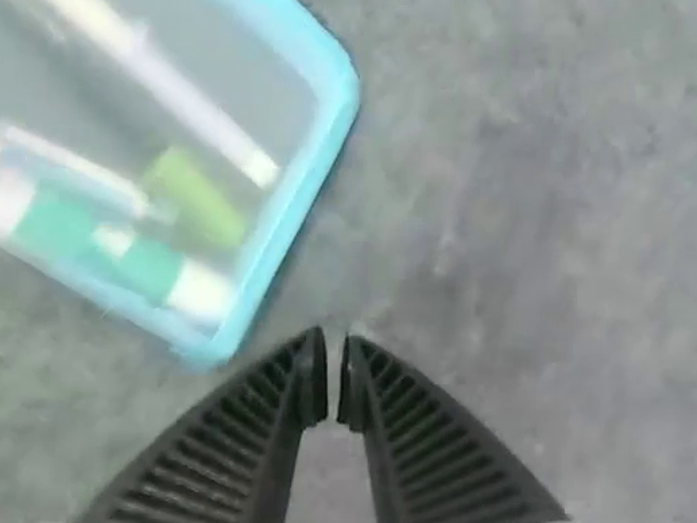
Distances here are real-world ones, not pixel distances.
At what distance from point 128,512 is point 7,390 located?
0.151 meters

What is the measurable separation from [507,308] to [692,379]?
0.354 feet

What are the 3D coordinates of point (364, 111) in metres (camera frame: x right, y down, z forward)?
(0.007, -0.063, 0.252)

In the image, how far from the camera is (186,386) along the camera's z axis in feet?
0.736

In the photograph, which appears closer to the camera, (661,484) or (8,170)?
(8,170)

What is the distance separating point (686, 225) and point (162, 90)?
0.250m

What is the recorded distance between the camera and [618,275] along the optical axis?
28.1 centimetres

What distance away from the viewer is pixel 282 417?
0.350 feet

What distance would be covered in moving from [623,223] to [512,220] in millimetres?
61

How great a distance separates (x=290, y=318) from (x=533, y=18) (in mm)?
180

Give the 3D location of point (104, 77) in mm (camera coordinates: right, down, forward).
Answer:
(-85, -64, 218)

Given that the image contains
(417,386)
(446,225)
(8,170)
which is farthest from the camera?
(446,225)

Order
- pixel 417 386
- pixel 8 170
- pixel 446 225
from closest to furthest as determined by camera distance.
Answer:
pixel 417 386 → pixel 8 170 → pixel 446 225

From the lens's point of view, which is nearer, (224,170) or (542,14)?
(224,170)

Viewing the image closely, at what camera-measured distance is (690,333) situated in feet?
0.955

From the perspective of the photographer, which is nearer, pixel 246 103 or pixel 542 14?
pixel 246 103

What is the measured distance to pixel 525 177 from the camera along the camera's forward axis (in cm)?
27.1

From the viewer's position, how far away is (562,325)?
0.270m

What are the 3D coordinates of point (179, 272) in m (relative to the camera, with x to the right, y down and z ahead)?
(-0.059, 0.004, 0.216)

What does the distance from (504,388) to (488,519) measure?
0.603ft

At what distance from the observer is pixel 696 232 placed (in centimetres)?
29.7

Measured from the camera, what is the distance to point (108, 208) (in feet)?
0.699

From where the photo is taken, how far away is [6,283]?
211 millimetres
